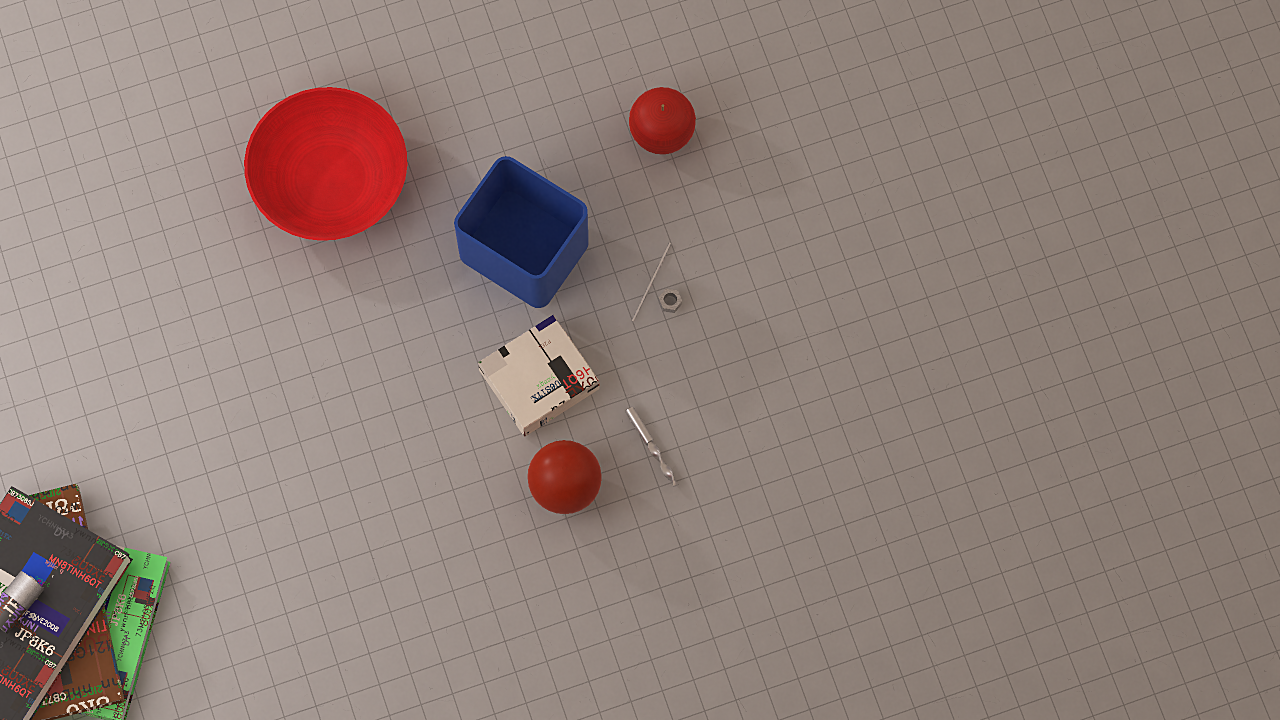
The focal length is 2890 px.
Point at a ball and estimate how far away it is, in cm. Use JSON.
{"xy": [564, 477], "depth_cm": 256.5}
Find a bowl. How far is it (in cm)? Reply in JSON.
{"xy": [325, 163], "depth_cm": 271.2}
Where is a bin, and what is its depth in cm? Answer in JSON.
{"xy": [522, 231], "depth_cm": 269.5}
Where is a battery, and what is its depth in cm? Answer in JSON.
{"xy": [17, 600], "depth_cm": 251.0}
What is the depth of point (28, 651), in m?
2.52
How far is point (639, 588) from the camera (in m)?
2.60
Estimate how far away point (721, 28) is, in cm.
275.7
